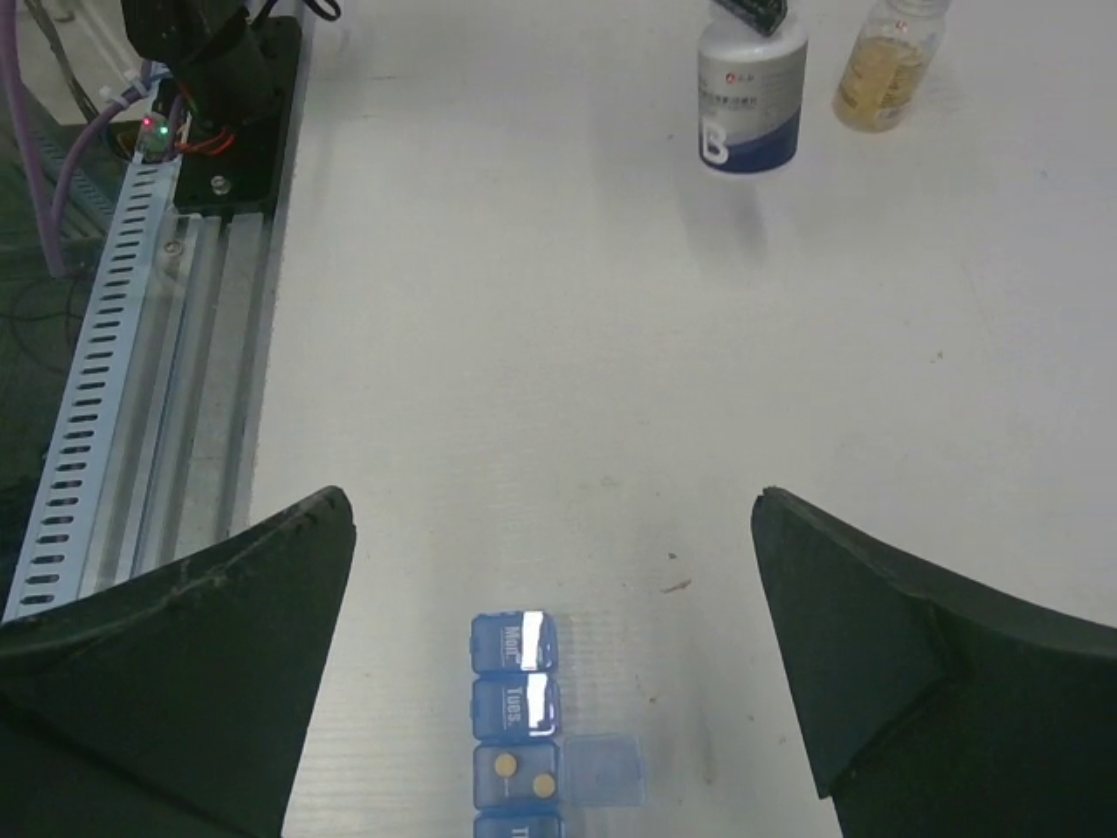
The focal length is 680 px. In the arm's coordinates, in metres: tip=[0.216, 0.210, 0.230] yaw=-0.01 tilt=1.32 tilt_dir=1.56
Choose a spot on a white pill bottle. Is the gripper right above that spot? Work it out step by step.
White pill bottle: at (751, 74)
Spot straight below the gripper: (571, 640)
Gap right in the picture ≈ 0.088 m
Gap up in the picture ≈ 0.231 m
Picture right, in the arm's axes = (cos(yaw), sin(yaw)) = (cos(-0.01), sin(-0.01)) = (1.000, -0.010)
Picture up, in the arm's axes = (-sin(yaw), cos(yaw)) = (0.010, 1.000)
Move = gap right × picture right + gap up × picture up = 0.088 × (1.000, -0.010) + 0.231 × (0.010, 1.000) = (0.090, 0.230) m
Goal = tip + move = (0.216, 0.210) + (0.090, 0.230) = (0.306, 0.440) m
Distance to move = √(0.090² + 0.230²) = 0.247 m
Lined up (within 0.02 m)? 0.247 ≥ 0.02, so no
